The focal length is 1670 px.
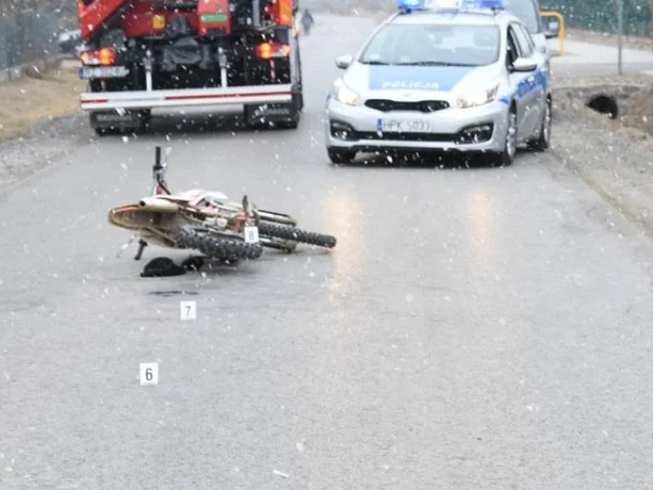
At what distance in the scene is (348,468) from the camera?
6570 millimetres

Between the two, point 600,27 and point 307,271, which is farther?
point 600,27

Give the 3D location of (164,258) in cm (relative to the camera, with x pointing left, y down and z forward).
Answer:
(108, 9, 1116)

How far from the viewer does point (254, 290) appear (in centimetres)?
1060

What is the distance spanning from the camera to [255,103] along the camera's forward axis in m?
22.5

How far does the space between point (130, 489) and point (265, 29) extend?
16.8 m

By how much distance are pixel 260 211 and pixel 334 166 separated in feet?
20.0

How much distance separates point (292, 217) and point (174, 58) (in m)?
9.55

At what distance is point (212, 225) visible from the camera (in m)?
11.2

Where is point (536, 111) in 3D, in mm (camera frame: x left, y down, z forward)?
(-2474, -1565, 19603)

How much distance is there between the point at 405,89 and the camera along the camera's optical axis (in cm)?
1776

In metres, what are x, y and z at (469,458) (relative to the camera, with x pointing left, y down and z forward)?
(-0.57, 0.86, 6.72)

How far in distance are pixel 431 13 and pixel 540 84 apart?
1.55 metres

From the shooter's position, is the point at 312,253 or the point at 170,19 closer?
the point at 312,253

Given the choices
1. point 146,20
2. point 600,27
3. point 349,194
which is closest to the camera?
point 349,194

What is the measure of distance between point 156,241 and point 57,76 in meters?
34.6

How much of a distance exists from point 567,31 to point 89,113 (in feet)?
181

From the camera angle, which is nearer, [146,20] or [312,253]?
[312,253]

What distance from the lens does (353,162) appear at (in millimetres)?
18603

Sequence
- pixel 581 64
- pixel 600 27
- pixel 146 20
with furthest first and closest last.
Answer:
pixel 600 27, pixel 581 64, pixel 146 20

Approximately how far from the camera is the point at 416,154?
19.1 m

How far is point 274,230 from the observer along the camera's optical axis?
38.5ft

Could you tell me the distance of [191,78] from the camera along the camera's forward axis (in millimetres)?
23172
